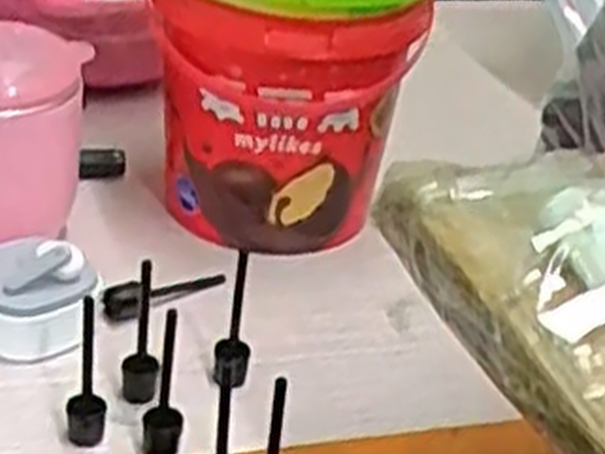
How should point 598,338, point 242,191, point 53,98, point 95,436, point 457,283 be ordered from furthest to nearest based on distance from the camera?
1. point 242,191
2. point 53,98
3. point 95,436
4. point 457,283
5. point 598,338

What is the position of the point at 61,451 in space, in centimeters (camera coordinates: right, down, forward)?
(-9.2, 8.5, 45.0)

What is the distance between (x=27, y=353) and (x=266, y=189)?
139mm

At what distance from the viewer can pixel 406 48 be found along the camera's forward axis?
55.0 centimetres

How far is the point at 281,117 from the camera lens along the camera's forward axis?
53.5 cm

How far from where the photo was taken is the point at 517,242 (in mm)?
330

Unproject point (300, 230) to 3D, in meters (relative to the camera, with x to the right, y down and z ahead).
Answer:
(-0.001, 0.002, 0.575)

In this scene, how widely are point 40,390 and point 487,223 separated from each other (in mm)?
215

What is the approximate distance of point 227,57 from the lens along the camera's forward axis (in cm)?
52.6

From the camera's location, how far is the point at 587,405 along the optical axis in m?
0.281

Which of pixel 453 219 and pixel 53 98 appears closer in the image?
pixel 453 219

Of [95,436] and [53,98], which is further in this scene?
[53,98]

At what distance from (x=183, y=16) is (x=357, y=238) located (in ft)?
0.466

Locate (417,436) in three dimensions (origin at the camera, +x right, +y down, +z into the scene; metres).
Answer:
(0.046, 0.084, 0.474)

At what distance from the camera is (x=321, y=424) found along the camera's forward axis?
1.560 ft

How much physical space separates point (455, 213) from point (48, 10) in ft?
1.192

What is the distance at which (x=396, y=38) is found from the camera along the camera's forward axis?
539 mm

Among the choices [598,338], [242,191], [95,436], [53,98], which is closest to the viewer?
[598,338]

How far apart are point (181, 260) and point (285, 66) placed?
10.6 cm

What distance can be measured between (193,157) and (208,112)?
2.6 cm

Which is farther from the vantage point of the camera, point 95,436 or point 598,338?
point 95,436

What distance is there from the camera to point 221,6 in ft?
1.727

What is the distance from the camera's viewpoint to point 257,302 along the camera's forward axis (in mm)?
541
